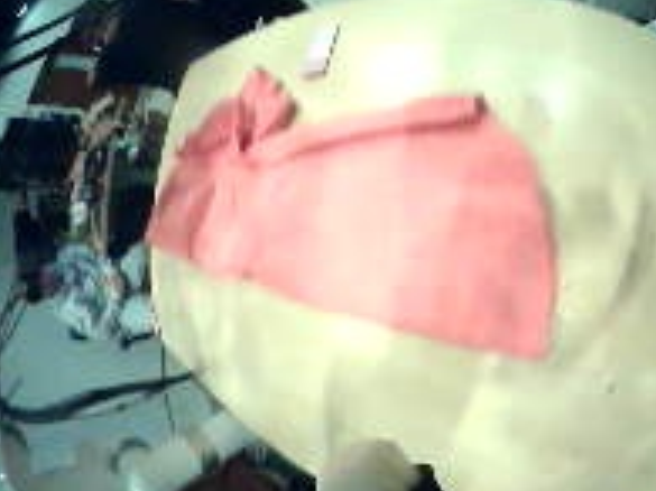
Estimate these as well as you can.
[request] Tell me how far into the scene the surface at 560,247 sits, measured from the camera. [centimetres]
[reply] approx. 15.9 cm
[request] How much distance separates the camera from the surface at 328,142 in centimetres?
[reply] approx. 27.8 cm
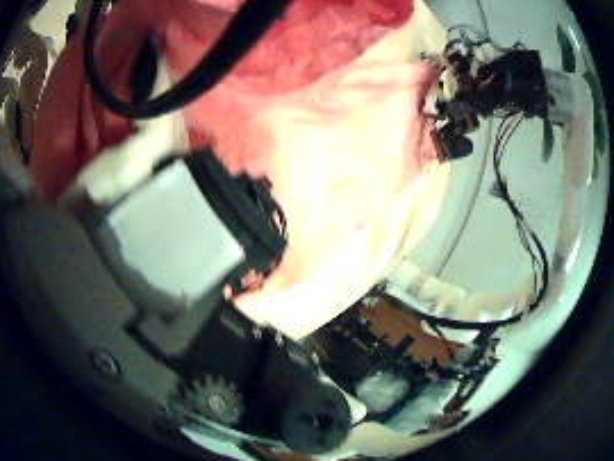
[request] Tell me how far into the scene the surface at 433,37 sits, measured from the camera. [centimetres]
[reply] approx. 16.2 cm
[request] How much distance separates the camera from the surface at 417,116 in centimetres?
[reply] approx. 22.3 cm
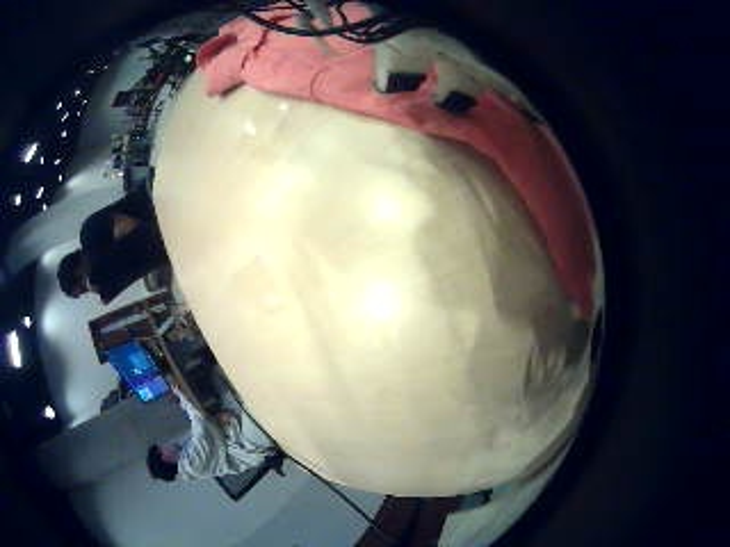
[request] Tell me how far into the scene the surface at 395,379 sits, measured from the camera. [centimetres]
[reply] approx. 9.1 cm
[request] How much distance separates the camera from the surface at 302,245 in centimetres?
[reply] approx. 10.0 cm
